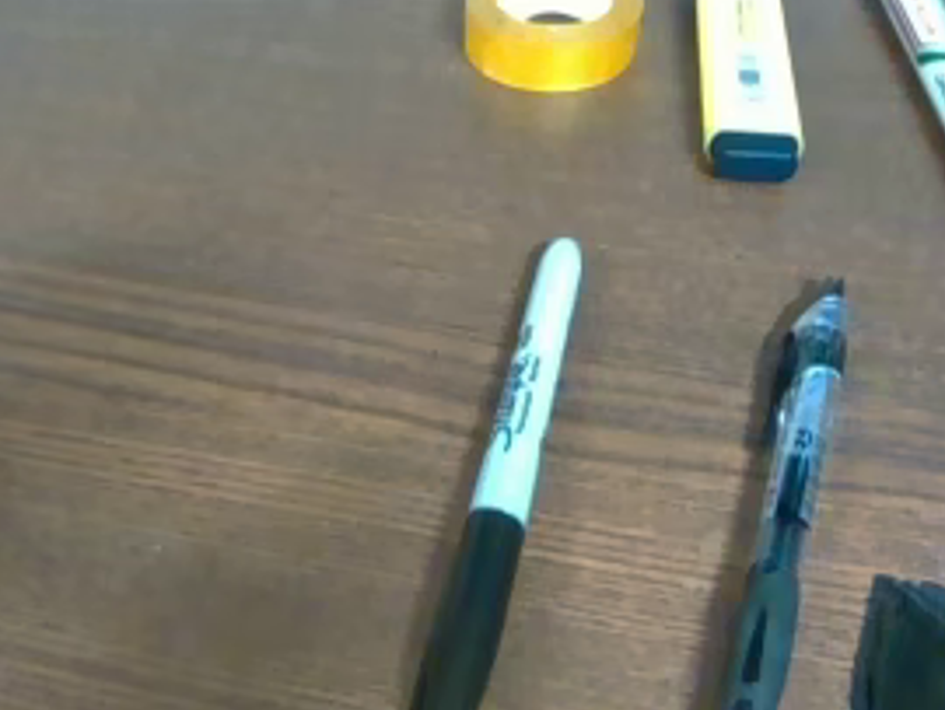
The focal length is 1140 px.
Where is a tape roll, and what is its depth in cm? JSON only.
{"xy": [558, 1], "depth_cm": 36.2}
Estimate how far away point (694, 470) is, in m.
0.254
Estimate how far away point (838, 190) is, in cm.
31.5
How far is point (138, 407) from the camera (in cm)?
27.6
